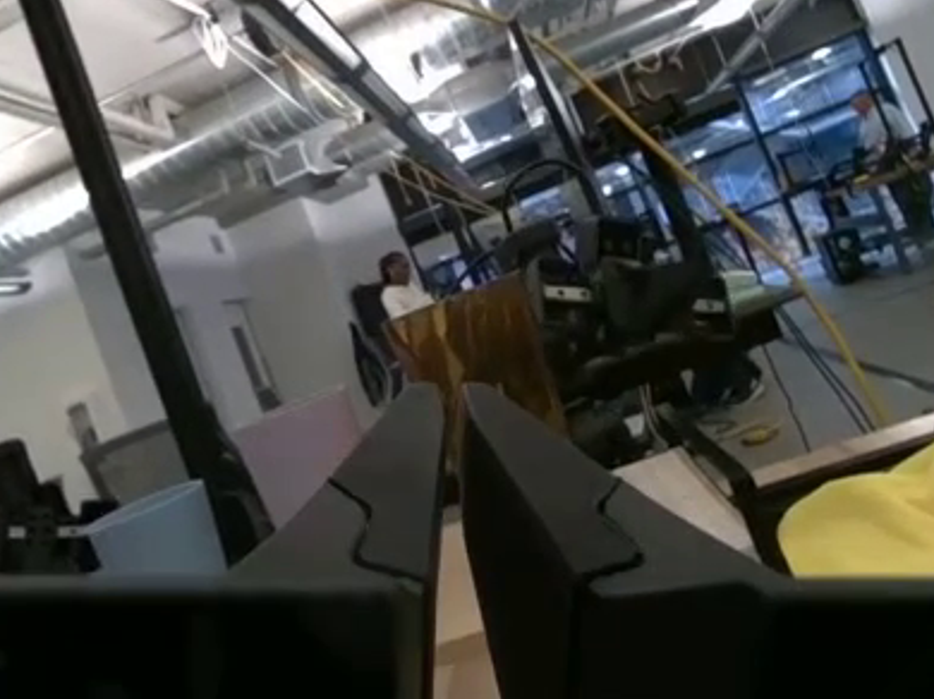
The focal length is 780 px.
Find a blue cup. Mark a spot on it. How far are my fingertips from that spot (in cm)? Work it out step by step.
Where the fingertips would meet: at (459, 412), depth: about 10.9 cm
Blue cup: at (154, 537), depth: about 47.3 cm
Forward = object depth - fingertip depth = 47.3 - 10.9 = 36.4 cm
Right of the fingertips: about -14.9 cm
Down from the fingertips: about 13.9 cm
Total distance = sqrt(forward^2 + right^2 + down^2) = sqrt(36.4^2 + (-14.9)^2 + 13.9^2) = 41.7 cm
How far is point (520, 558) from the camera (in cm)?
8.2
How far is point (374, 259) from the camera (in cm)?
511.0
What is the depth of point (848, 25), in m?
4.85
